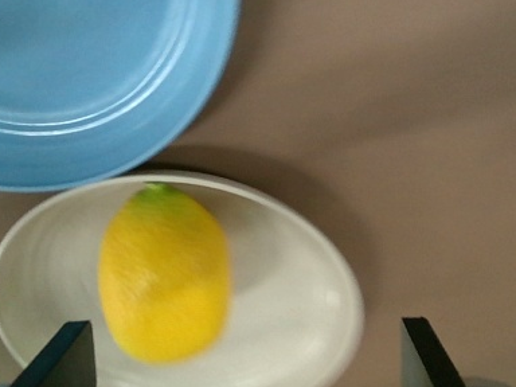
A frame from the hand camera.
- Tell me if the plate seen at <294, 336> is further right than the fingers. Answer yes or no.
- Yes
